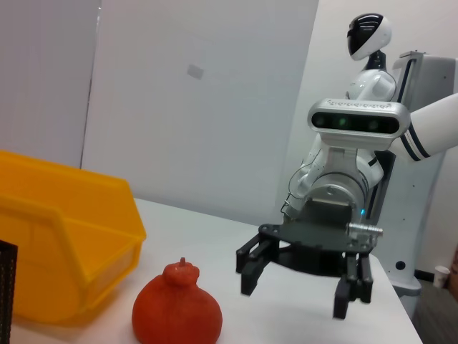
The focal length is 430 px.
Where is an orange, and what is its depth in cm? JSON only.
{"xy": [177, 312], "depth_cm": 39.1}
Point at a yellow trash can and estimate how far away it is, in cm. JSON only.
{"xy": [64, 229], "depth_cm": 38.3}
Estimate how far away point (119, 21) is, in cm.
83.9
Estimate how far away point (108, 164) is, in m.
0.901
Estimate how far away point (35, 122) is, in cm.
71.4
